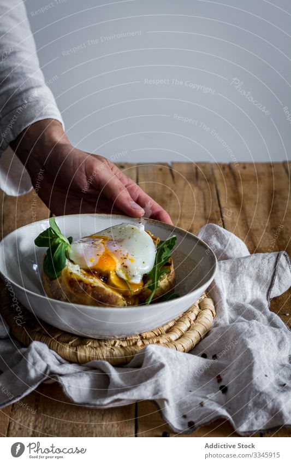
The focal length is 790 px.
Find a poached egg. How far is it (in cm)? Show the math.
Pixel: (117, 256)
Edges: (71, 249), (154, 261)
Size in the image = √((154 - 71)² + (261 - 249)²) = 84 px
Physical size ≈ 8.0 cm
Depth = focal length × physical size / size in the image = 790 × 8.0 / 84 = 75.2 cm
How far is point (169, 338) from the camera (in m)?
0.750
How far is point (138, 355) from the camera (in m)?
0.720
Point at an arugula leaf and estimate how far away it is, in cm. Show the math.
Pixel: (160, 264)
Edges: (146, 304), (173, 235)
Size in the image = √((173 - 146)² + (304 - 235)²) = 74 px
Physical size ≈ 7.2 cm
Depth = focal length × physical size / size in the image = 790 × 7.2 / 74 = 76.9 cm
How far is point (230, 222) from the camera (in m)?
1.049
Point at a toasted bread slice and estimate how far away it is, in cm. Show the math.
Pixel: (99, 289)
Edges: (44, 287), (173, 287)
Size in the image = 173 - 44 = 129 px
Physical size ≈ 11.7 cm
Depth = focal length × physical size / size in the image = 790 × 11.7 / 129 = 71.7 cm
